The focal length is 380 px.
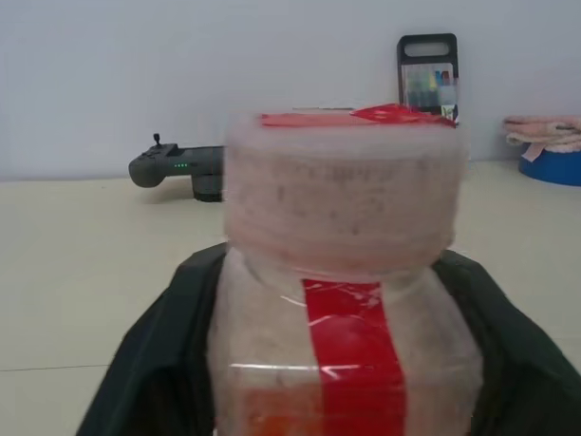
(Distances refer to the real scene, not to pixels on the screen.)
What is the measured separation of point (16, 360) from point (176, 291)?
0.760 ft

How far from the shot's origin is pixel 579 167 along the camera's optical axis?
460 mm

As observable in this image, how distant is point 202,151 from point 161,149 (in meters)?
0.052

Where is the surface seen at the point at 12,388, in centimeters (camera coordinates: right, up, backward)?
(-15.8, -9.7, -21.0)

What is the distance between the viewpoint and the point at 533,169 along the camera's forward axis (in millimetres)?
500

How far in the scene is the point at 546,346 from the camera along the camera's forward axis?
0.064 m

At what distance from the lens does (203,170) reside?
455mm

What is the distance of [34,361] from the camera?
22.8 cm

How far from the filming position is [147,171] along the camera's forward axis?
0.442m

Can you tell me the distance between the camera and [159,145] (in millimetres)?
491

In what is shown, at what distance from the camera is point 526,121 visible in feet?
1.642

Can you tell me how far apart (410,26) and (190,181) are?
0.374m

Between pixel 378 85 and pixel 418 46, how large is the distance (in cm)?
7.2

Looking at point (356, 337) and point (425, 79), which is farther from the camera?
point (425, 79)

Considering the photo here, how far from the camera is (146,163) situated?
0.443m

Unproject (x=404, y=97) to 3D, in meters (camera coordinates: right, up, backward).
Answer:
(0.154, 0.163, -0.505)

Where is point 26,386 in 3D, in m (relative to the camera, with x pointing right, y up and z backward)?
(-0.152, -0.097, -0.211)

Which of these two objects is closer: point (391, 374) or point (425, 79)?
point (391, 374)

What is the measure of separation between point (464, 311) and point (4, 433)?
8.99 inches

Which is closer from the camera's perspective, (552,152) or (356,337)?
(356,337)

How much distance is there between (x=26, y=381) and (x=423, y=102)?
505mm
